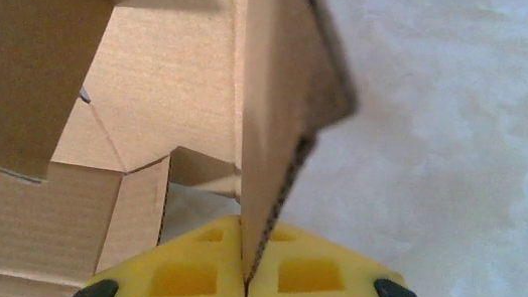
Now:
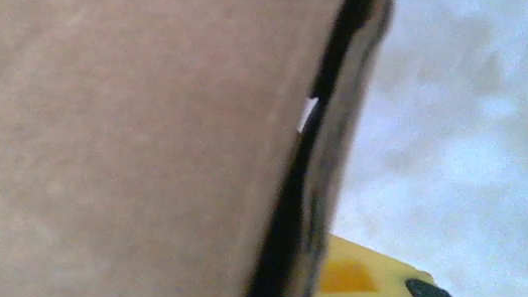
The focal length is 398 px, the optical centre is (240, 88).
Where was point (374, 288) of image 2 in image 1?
on the gripper
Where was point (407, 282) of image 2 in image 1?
on the gripper
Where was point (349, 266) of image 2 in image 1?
on the gripper
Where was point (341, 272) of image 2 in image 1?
on the gripper
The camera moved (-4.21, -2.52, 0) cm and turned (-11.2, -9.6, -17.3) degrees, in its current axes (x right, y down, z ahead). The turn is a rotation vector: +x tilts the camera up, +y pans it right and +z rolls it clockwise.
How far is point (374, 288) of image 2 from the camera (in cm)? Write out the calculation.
In image 1: it moves with the camera, so can't triangulate
Estimated depth ≈ 6.4 cm
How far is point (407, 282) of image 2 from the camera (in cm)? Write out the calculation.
In image 1: it moves with the camera, so can't triangulate
Estimated depth ≈ 6.5 cm
